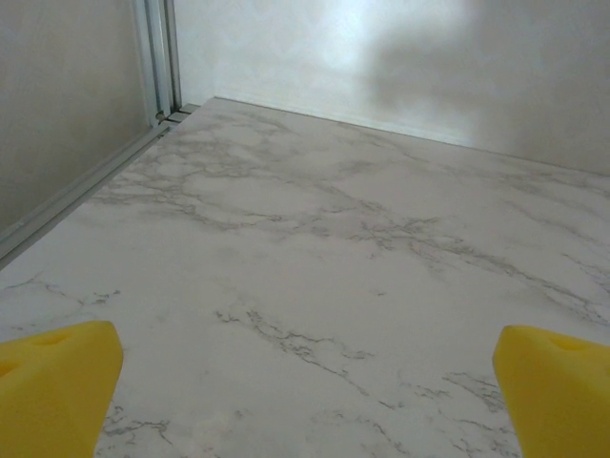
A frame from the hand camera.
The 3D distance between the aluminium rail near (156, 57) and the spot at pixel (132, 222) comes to 273 millimeters.
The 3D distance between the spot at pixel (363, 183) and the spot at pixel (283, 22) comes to 218 millimeters.
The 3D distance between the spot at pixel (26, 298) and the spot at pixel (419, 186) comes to 334 millimeters.
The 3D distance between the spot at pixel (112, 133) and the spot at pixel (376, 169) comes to 296 millimeters.
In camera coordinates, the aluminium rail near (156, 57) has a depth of 457 millimeters.
